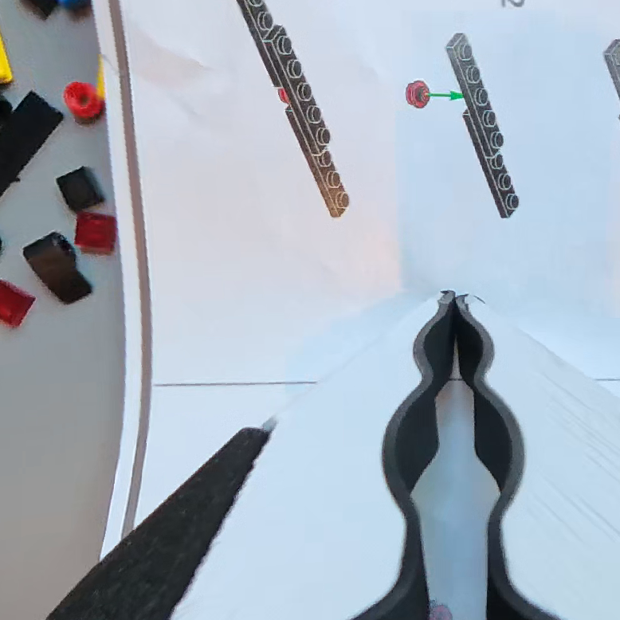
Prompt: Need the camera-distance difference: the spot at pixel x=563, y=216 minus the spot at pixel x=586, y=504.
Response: Approx. 7.1 centimeters

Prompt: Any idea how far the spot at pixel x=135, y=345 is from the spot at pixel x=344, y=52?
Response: Approx. 8.5 centimeters

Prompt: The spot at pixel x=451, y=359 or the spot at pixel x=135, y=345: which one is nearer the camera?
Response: The spot at pixel x=451, y=359

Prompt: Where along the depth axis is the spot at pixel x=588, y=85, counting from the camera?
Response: Approx. 14.4 centimeters

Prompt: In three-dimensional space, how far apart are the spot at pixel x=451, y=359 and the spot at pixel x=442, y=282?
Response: Approx. 2.8 centimeters

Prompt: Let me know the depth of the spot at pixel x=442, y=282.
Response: Approx. 15.2 centimeters

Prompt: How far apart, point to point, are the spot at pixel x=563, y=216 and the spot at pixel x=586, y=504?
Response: Approx. 9.0 centimeters

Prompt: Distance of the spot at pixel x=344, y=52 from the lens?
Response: Approx. 15.6 centimeters

